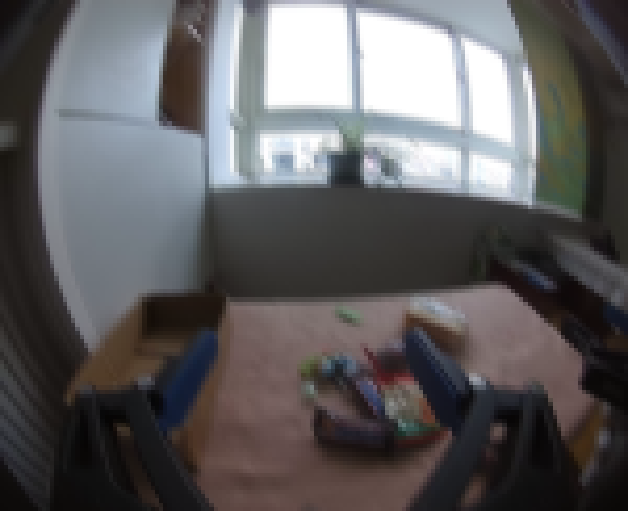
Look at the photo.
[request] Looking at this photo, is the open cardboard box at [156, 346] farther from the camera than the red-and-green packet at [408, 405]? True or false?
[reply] true
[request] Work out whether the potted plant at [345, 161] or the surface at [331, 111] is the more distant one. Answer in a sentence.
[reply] I'd go with the surface at [331, 111].
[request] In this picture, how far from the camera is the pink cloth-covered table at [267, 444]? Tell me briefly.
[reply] Close to 19.2 cm.
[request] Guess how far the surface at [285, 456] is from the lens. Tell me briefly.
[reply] Close to 18.0 cm.
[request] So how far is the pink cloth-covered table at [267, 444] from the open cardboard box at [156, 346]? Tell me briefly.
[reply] About 23.8 cm.
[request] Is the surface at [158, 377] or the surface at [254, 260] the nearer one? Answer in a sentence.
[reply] The surface at [158, 377] sits closer.
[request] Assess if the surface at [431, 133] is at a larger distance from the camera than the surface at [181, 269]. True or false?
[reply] true
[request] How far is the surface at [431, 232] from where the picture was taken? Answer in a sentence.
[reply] I'd say 89.1 cm.
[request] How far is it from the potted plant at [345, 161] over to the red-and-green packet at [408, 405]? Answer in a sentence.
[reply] That's roughly 76.7 cm.
